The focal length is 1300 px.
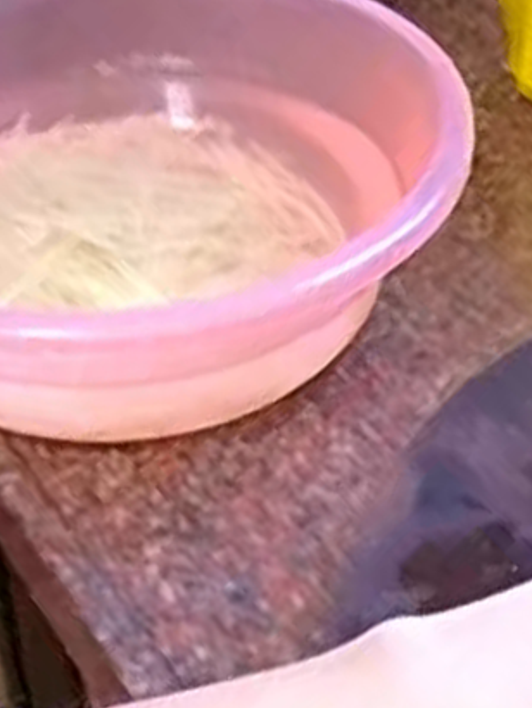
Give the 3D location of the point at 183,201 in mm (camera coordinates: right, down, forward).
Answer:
(-31, -57, 483)

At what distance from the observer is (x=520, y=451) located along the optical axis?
369 mm

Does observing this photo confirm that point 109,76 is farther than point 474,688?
Yes

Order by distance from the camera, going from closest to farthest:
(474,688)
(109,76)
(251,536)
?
(474,688) < (251,536) < (109,76)

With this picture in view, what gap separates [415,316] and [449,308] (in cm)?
1.4

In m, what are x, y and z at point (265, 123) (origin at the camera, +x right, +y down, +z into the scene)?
(0.000, -0.097, 0.541)

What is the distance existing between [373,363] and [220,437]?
0.216 feet

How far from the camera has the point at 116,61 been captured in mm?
540

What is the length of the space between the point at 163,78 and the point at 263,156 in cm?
5.8

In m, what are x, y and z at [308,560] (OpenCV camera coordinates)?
(0.013, 0.062, 0.397)

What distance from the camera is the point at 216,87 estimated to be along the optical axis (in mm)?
552

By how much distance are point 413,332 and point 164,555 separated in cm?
13.5

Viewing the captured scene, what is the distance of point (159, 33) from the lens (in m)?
0.553

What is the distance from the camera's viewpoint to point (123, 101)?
1.781ft

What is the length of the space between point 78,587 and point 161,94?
9.47 inches

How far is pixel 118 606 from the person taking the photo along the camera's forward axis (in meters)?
0.383

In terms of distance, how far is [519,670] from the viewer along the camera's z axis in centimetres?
25.2

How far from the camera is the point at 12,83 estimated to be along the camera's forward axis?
1.729ft

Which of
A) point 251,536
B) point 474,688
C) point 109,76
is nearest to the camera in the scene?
point 474,688

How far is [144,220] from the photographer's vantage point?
18.57 inches

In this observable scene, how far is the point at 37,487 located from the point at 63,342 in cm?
7.4

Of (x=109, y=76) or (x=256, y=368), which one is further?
(x=109, y=76)

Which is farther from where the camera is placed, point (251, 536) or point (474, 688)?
point (251, 536)
